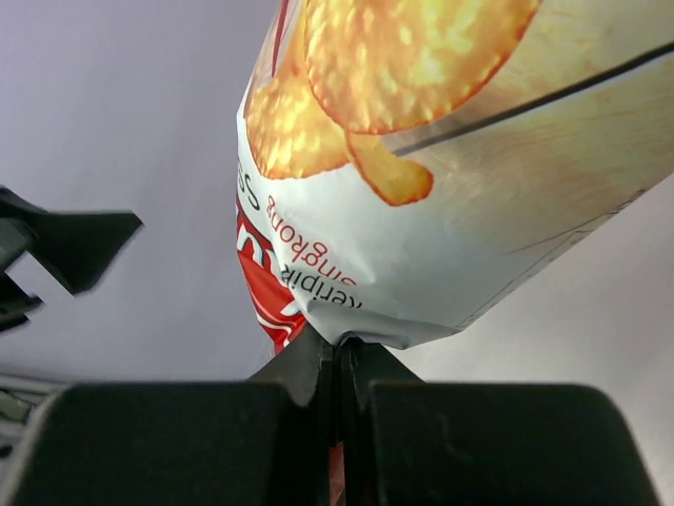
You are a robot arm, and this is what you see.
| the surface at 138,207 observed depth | 55.7 cm |
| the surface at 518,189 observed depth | 7.5 cm |
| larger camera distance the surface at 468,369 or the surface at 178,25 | The surface at 178,25 |
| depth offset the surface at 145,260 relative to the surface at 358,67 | 51.8 cm |
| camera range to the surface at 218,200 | 58.7 cm |
